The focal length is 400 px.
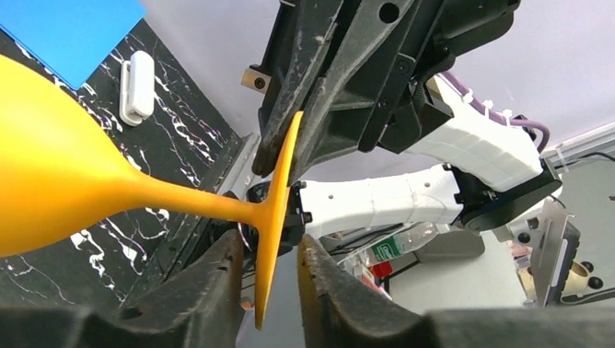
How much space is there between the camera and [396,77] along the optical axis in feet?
0.64

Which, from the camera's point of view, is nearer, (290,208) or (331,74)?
(331,74)

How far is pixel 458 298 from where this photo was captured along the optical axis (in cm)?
276.3

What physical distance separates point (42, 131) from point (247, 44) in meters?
0.60

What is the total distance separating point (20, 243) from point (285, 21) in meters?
0.15

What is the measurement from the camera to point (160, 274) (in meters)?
0.45

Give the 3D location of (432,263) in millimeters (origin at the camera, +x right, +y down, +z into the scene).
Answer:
(953, 694, 3116)

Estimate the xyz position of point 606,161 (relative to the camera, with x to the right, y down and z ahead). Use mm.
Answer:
(499, -20, 705)

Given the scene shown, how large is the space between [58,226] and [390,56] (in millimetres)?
152

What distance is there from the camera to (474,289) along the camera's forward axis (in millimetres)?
2757

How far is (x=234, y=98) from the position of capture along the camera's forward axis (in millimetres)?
741

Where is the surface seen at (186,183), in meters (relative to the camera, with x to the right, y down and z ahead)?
(-0.173, 0.014, 0.556)

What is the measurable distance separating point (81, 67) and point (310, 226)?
1.127ft

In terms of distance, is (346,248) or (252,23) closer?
(252,23)

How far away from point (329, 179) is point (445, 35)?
575mm

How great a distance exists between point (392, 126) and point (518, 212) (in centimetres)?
27.0

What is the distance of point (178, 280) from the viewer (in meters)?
0.09

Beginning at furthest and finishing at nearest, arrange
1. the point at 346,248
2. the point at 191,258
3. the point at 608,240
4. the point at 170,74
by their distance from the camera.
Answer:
the point at 608,240 > the point at 346,248 > the point at 170,74 > the point at 191,258

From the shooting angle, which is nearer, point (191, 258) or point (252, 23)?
point (191, 258)

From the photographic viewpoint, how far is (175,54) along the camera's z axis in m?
0.68

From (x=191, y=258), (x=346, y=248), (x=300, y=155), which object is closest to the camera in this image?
(x=300, y=155)

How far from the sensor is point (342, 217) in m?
0.49

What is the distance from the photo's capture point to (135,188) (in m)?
0.13
